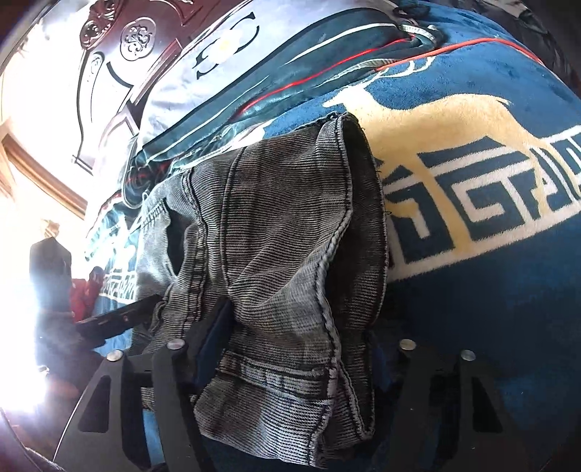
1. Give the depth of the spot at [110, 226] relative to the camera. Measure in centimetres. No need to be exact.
52
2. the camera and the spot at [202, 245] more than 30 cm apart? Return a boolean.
false
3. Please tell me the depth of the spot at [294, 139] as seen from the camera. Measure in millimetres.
118
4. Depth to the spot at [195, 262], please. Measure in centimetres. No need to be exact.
13
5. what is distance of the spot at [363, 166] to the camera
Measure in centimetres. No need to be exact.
11
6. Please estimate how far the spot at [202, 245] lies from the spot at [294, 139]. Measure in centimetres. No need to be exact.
8
